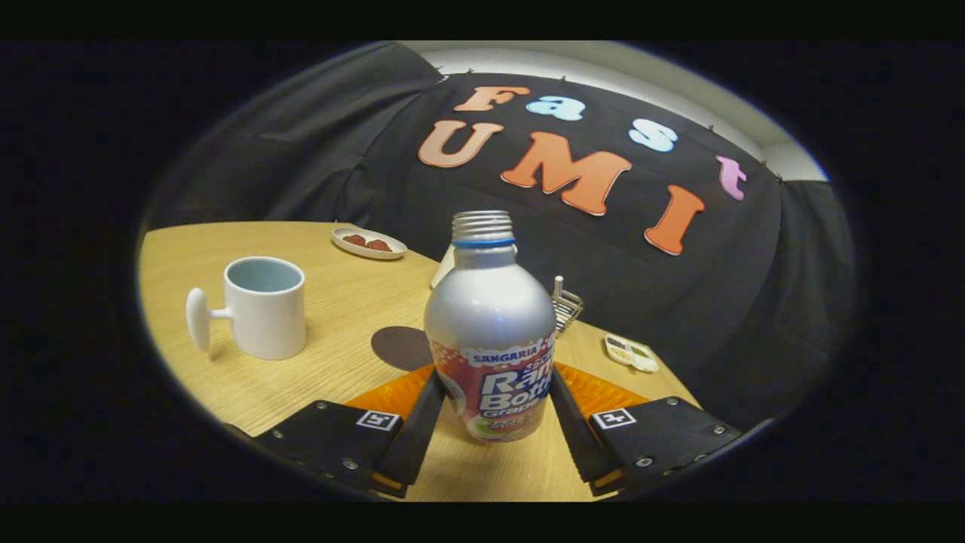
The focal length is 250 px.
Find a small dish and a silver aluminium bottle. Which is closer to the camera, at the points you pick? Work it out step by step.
Small dish: pixel (632, 353), depth ≈ 54.9 cm
Silver aluminium bottle: pixel (490, 317), depth ≈ 9.4 cm
Comparison: 9.4 < 54.9
Closer: silver aluminium bottle
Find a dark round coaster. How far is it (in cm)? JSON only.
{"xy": [399, 347], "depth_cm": 27.8}
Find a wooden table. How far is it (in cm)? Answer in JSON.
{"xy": [339, 294], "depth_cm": 32.5}
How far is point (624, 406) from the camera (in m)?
0.083
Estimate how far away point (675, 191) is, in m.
0.623
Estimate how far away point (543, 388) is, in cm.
11.7
